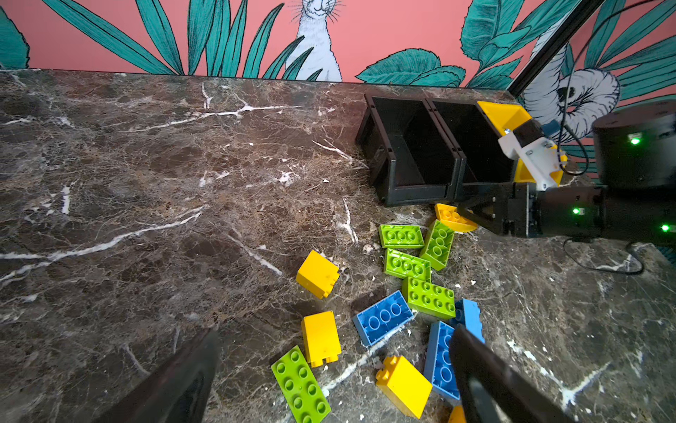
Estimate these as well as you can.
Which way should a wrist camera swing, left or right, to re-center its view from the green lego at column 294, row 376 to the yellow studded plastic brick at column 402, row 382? right
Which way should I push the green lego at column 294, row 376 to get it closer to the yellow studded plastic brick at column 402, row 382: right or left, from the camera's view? right
